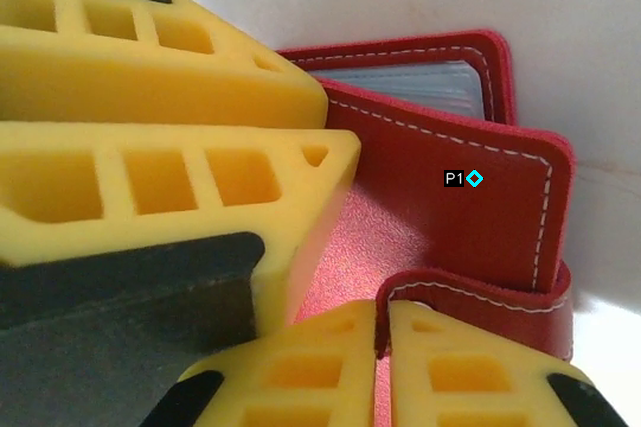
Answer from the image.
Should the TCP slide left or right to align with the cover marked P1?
Right

